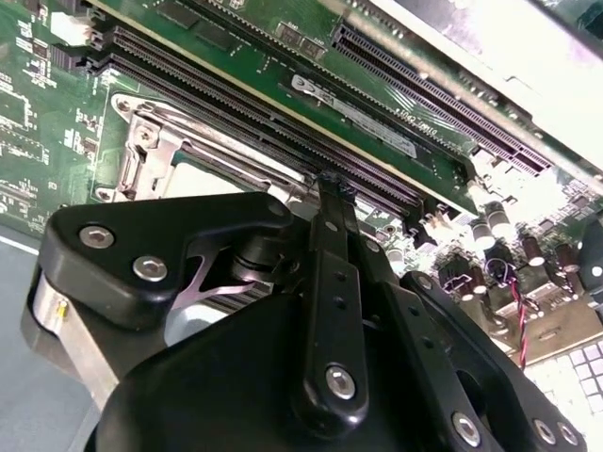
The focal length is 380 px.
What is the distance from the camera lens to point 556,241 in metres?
0.166

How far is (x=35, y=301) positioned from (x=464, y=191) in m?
0.127

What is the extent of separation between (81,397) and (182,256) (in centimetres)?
15.6

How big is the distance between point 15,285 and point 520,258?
0.259m

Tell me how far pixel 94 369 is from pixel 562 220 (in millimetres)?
178

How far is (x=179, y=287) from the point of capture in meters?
0.073

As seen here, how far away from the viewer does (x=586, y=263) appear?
0.164m

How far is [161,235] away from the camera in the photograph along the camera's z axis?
81mm

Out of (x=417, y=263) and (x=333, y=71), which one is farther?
(x=417, y=263)

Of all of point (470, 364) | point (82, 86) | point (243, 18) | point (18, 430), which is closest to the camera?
point (470, 364)

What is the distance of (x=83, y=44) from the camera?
11.6 centimetres

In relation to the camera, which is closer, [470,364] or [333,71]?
[470,364]

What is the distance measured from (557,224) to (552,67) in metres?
0.132

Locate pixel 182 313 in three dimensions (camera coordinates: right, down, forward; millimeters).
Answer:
(-74, 56, 235)

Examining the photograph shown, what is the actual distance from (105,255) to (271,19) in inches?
3.58

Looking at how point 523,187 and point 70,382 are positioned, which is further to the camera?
point 70,382

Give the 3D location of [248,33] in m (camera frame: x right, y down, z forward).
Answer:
(-0.016, -0.061, 0.118)

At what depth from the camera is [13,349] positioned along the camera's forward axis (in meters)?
0.182

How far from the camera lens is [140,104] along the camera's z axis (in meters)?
0.144

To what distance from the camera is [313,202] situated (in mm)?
150

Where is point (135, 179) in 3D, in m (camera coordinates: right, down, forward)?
(-0.074, -0.020, 0.167)

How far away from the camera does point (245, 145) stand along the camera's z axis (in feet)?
0.495

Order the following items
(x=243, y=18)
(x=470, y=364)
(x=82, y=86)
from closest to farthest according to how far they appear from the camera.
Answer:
1. (x=470, y=364)
2. (x=243, y=18)
3. (x=82, y=86)
